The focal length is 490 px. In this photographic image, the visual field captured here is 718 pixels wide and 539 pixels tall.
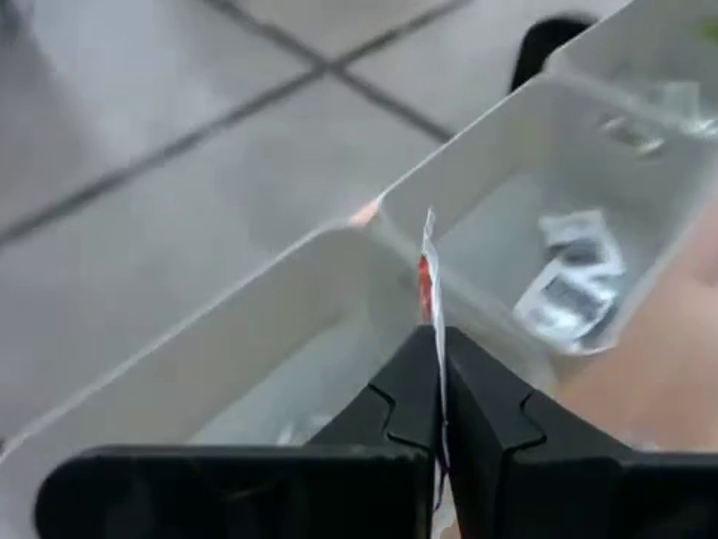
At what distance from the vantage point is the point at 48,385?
48.67 inches

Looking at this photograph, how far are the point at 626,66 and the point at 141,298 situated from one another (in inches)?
51.13

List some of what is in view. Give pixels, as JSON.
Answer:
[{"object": "thin sachet", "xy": [428, 285]}]

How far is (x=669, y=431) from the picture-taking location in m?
0.257

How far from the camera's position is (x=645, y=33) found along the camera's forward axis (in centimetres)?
43.1

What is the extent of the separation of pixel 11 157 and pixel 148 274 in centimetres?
79.8

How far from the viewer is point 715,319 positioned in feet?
0.980

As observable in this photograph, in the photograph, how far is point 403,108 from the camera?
1.887 m

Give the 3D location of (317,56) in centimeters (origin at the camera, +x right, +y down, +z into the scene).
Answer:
(-17.6, -93.1, 213.7)

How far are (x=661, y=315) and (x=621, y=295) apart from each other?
2.9cm

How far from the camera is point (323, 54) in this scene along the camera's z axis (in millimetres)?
2145

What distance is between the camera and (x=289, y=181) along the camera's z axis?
5.414 ft

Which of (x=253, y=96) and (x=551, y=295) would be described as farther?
(x=253, y=96)

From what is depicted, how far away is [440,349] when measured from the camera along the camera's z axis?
9.2 centimetres

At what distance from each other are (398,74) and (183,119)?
0.881m

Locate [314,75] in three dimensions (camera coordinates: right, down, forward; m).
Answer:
(-0.181, -0.810, 2.046)

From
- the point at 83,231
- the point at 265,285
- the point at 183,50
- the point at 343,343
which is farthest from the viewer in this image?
the point at 183,50

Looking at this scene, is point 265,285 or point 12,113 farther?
point 12,113
